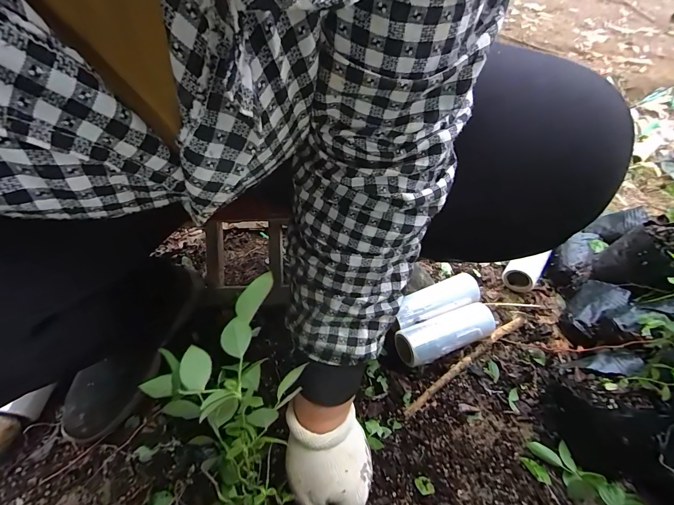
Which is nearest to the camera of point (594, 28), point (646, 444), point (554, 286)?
point (646, 444)

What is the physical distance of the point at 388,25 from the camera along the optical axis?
14.2 cm

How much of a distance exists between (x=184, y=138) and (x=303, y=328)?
16.2cm

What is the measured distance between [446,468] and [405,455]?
49 mm

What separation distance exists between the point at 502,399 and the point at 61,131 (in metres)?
0.539

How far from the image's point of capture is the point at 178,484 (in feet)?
1.280

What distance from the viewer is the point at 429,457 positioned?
1.338 ft

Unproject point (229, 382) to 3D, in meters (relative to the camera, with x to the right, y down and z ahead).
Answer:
(-0.067, 0.082, 0.208)

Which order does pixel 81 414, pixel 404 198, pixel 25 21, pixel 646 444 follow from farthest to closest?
pixel 81 414
pixel 646 444
pixel 404 198
pixel 25 21

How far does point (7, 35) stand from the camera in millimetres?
102

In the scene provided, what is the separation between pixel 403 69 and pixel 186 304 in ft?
1.497

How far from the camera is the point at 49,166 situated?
0.136 metres

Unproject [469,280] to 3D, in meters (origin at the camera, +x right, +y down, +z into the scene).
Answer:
(0.221, 0.047, 0.555)

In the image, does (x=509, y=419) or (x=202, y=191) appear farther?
(x=509, y=419)

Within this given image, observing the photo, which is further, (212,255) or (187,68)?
(212,255)

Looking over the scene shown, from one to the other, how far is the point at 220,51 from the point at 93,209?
0.337 feet

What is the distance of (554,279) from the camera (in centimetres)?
63.7

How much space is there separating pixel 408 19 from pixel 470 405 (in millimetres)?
467

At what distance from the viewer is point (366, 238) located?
23.0 centimetres

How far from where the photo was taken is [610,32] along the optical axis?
154.2 cm

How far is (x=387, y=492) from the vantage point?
0.374 m

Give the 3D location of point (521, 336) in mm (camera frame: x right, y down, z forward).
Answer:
(300, 136, 538)

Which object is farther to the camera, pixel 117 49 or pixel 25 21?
pixel 117 49
